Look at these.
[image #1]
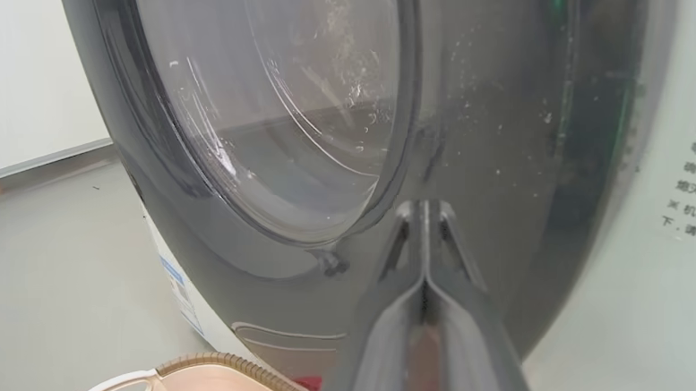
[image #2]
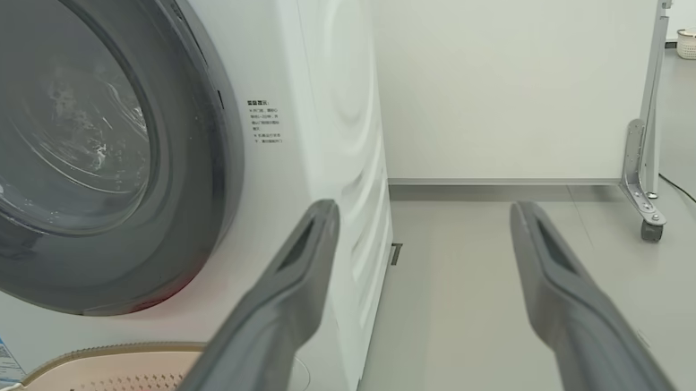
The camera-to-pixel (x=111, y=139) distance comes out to 503 millimeters.
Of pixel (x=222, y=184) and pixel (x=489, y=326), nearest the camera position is pixel (x=222, y=184).
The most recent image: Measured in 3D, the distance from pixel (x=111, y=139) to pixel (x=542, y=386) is 617 millimeters.
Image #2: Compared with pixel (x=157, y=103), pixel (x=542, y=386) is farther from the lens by 177 millimeters.
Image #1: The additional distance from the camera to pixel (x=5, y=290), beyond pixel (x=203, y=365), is 317 millimeters.
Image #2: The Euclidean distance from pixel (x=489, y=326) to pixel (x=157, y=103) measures 574 millimeters.
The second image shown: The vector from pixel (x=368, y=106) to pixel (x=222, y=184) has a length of 292 millimeters.
